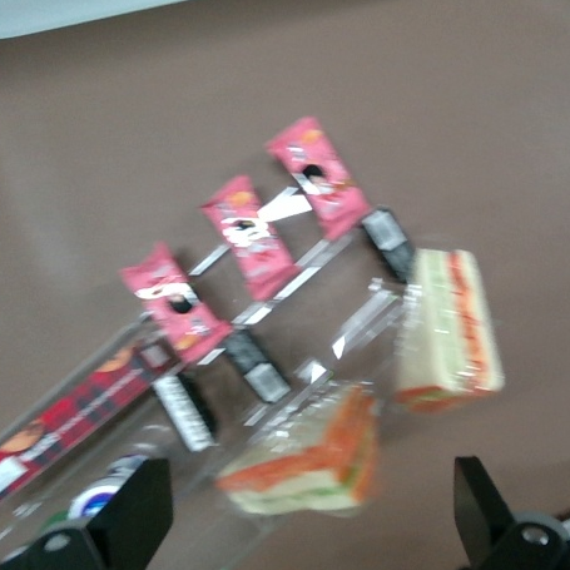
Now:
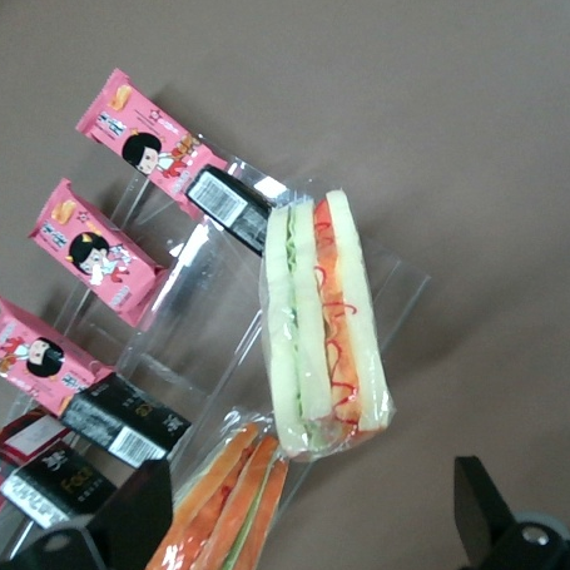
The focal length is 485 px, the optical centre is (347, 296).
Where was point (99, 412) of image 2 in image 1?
[249, 348]
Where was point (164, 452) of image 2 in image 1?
[287, 389]
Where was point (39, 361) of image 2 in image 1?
[178, 300]
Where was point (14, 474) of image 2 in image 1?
[166, 376]
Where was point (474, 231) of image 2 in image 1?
[501, 304]
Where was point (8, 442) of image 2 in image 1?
[142, 353]
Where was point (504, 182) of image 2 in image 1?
[530, 277]
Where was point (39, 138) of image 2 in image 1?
[216, 136]
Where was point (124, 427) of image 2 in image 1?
[266, 363]
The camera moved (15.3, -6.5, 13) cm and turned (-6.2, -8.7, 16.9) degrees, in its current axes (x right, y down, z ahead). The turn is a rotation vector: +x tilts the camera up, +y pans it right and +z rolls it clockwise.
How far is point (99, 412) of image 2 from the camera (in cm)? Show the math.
Same point in image 1: (249, 348)
Lens distortion: small
Corrected for the turn = (249, 348) rotated by (6.2, 8.7, -16.9) degrees = (335, 310)
Shift in x = 335 - 99 = 236 px
Pixels from centre = 335 - 347 = -12 px
Depth = (focal length × move right - pixels from centre × move ahead) / shift = (485 × 15.3 - (-12) × 13) / 236 = (7420.5 - (-156)) / 236 = 7576.5 / 236 = 32.1 cm
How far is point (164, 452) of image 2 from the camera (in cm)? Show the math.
Same point in image 1: (287, 389)
Lens distortion: small
Corrected for the turn = (287, 389) rotated by (6.2, 8.7, -16.9) degrees = (382, 338)
Shift in x = 382 - 164 = 218 px
Pixels from centre = 382 - 347 = 35 px
Depth = (focal length × move right - pixels from centre × move ahead) / shift = (485 × 15.3 - 35 × 13) / 218 = (7420.5 - 455) / 218 = 6965.5 / 218 = 32.0 cm
